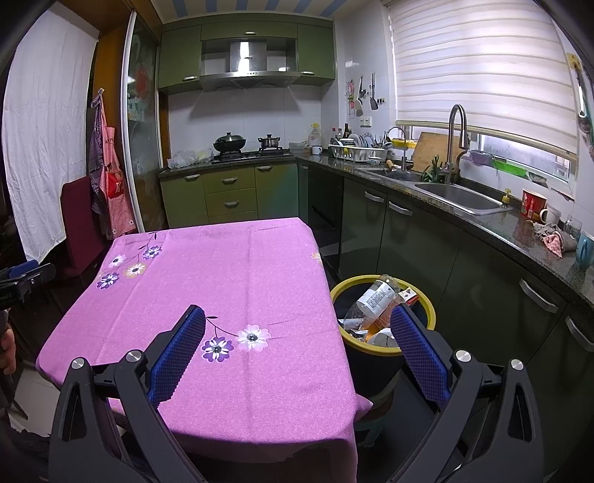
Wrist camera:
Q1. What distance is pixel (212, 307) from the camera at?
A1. 37.4 centimeters

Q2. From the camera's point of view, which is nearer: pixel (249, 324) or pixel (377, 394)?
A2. pixel (249, 324)

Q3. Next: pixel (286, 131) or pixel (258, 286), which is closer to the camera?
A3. pixel (258, 286)

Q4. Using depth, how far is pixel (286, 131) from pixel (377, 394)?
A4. 249.8 centimeters

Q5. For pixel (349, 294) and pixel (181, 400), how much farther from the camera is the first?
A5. 30.1 centimeters

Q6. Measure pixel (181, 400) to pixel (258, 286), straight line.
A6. 25.9 centimeters

